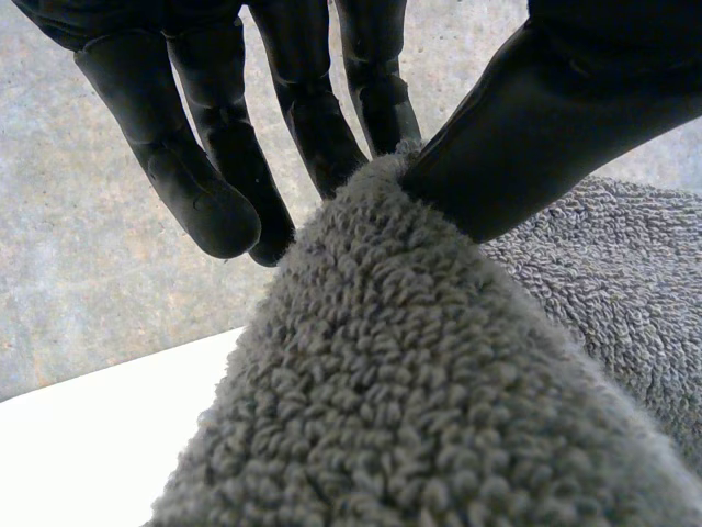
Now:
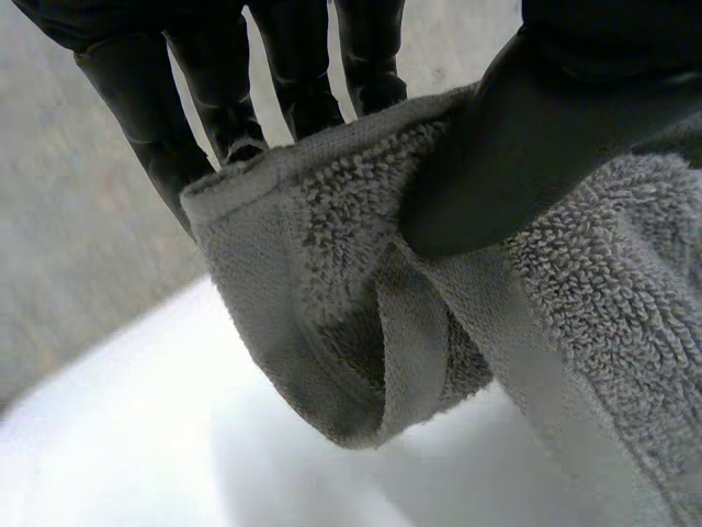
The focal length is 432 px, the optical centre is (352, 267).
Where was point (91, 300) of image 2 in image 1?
[95, 333]
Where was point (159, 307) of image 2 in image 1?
[151, 357]
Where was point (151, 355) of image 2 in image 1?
[116, 400]
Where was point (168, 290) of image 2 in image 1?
[166, 343]
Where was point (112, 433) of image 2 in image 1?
[34, 465]
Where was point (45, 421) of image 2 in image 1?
[1, 435]
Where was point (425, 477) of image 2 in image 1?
out of view
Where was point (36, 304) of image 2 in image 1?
[48, 324]
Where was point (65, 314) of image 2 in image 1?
[69, 340]
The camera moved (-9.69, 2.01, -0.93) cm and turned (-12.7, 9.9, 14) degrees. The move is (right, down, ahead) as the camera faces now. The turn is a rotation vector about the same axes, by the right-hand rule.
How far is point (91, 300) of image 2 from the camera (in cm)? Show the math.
Match in image 1: (95, 333)
Lens distortion: small
Corrected for the turn = (95, 333) rotated by (12.7, -9.9, -14) degrees = (6, 315)
Shift in x = 6 - 91 = -85 px
Pixels from centre = 6 - 352 = -346 px
Depth = (focal length * move right - pixels from centre * move ahead) / shift = (432 * (-9.69) - (-346) * (-0.93)) / (-85) = (-4186.08 - 321.78) / (-85) = -4507.86 / (-85) = 53.0 cm
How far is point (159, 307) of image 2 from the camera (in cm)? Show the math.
Match in image 1: (151, 357)
Lens distortion: small
Corrected for the turn = (151, 357) rotated by (12.7, -9.9, -14) degrees = (80, 322)
Shift in x = 80 - 159 = -79 px
Pixels from centre = 80 - 352 = -272 px
Depth = (focal length * move right - pixels from centre * move ahead) / shift = (432 * (-9.69) - (-272) * (-0.93)) / (-79) = (-4186.08 - 252.96) / (-79) = -4439.04 / (-79) = 56.2 cm
